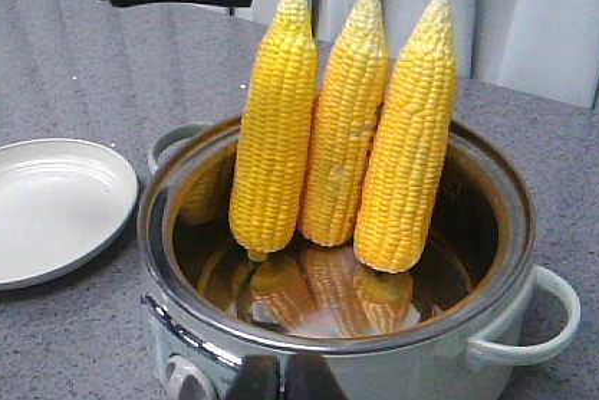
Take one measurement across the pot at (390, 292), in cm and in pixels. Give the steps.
True size ≈ 23.5 cm
Endpoints: (145, 286), (577, 298)
Apparent size = √((577 − 145)² + (298 − 286)²) = 432 px
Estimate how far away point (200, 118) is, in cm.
75.8
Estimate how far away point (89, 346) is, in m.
0.532
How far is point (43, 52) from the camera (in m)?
0.893
